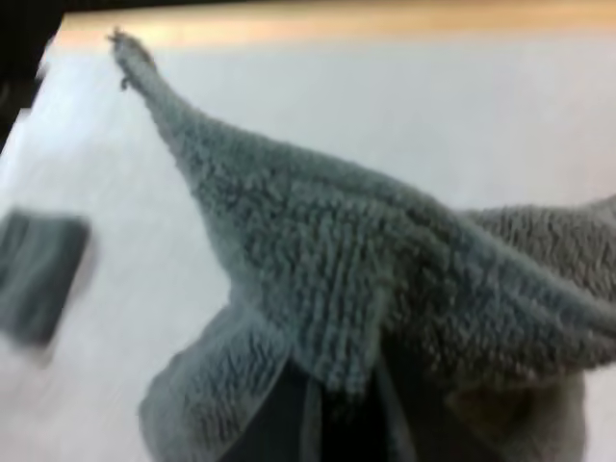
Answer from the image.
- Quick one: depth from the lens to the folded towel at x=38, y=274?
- ~65 centimeters
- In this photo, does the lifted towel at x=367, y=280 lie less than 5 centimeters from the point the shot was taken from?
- no
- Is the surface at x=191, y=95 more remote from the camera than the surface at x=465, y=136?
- yes
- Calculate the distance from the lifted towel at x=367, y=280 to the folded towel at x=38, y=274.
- ~63 centimeters
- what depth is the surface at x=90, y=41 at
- ~78 centimeters
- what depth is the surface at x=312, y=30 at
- ~63 centimeters
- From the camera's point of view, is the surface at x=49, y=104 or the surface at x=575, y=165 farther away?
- the surface at x=49, y=104
